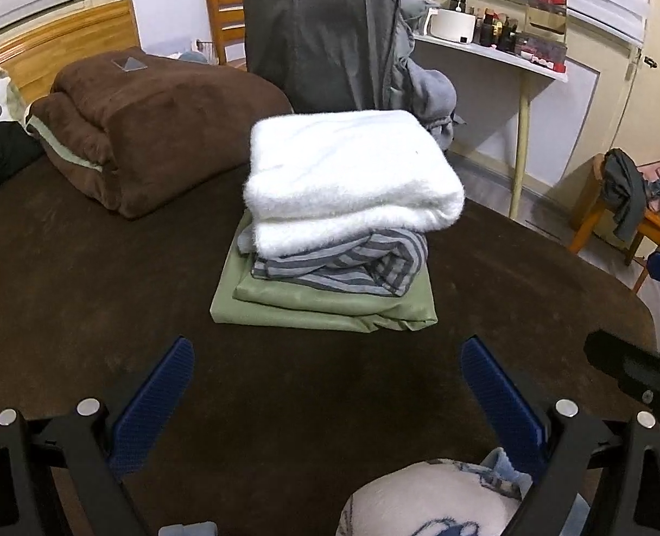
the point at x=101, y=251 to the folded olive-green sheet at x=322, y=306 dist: 43.0 cm
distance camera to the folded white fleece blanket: 34.9 cm
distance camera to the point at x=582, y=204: 122.1 cm
